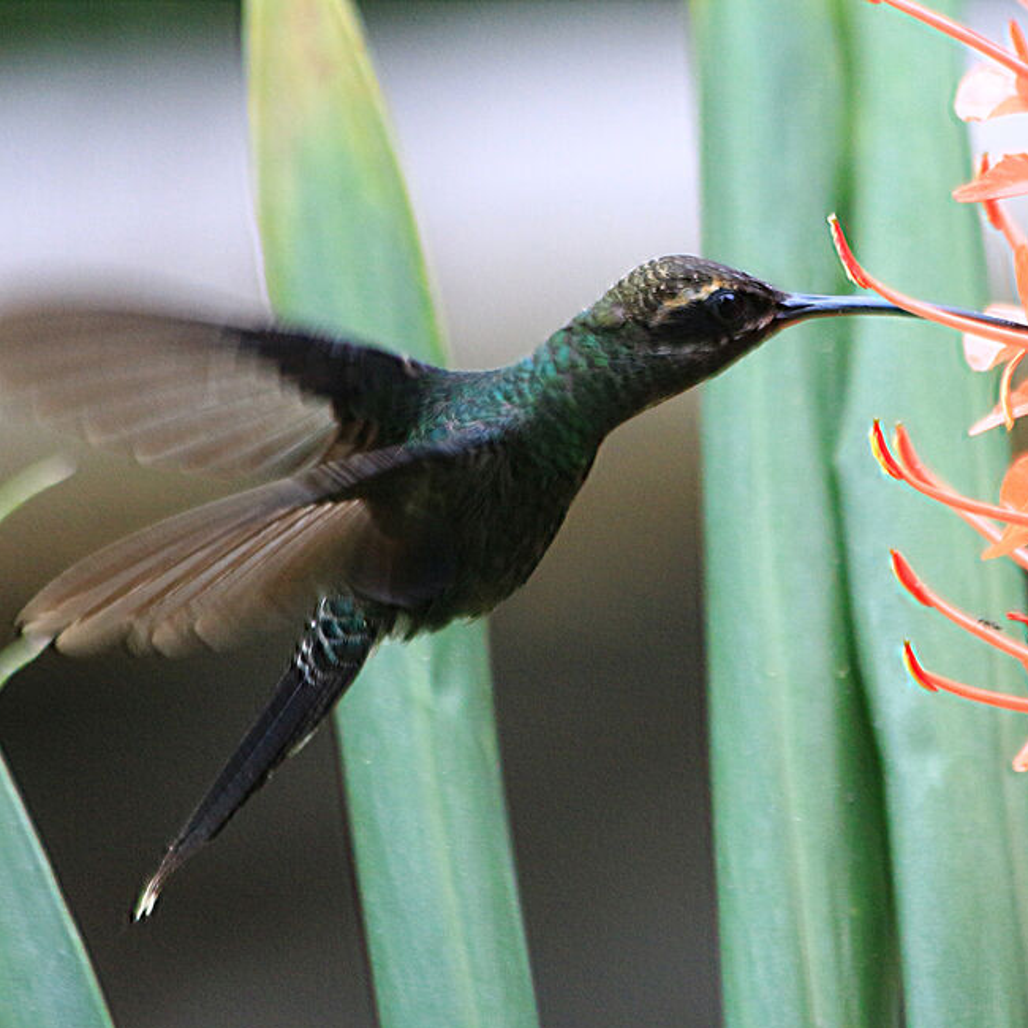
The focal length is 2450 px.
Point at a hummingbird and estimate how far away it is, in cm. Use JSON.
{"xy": [343, 475], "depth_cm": 29.3}
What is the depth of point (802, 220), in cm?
34.9
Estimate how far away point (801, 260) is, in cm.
35.0
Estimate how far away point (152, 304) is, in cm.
29.4
